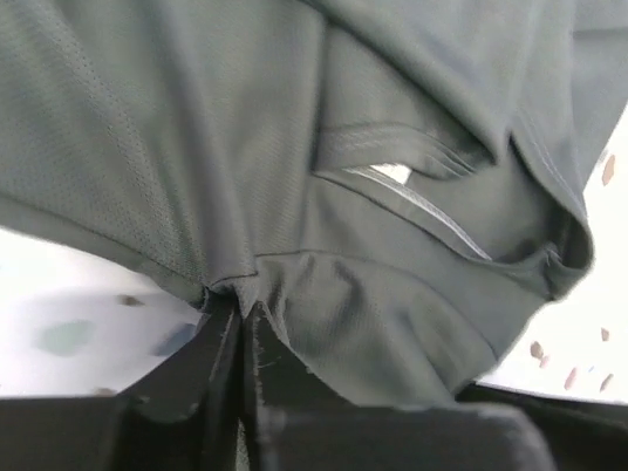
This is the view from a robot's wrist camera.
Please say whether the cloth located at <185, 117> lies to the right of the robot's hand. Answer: Nope.
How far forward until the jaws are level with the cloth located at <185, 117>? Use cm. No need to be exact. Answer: Approx. 3 centimetres.
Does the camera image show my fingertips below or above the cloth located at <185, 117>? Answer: Below.
